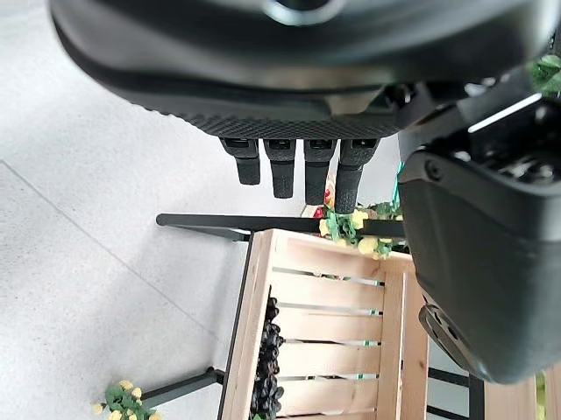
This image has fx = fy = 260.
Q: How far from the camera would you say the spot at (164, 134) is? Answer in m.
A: approx. 0.688 m
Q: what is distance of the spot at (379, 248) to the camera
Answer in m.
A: approx. 0.413 m
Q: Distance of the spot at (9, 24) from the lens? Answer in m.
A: approx. 0.432 m
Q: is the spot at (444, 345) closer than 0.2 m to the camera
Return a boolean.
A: true
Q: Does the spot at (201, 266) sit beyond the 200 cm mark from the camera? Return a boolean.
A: false
